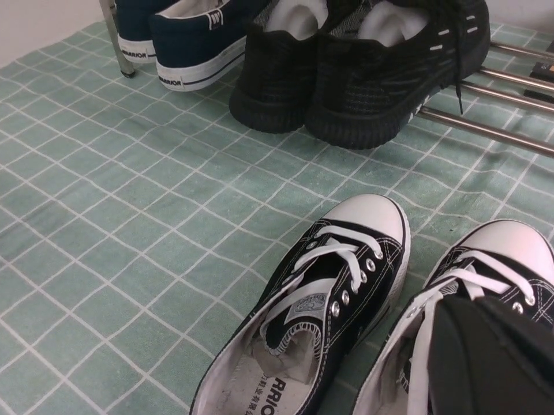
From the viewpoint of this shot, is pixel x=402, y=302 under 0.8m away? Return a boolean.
true
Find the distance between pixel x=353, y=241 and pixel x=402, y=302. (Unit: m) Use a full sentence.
The vector from pixel x=353, y=241 to pixel x=402, y=302 has a length of 0.072m.
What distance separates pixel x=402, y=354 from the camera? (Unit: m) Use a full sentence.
Pixel x=402, y=354 lies at roughly 0.336m from the camera.
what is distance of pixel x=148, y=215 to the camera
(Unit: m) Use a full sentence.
Pixel x=148, y=215 is at a depth of 0.519m.
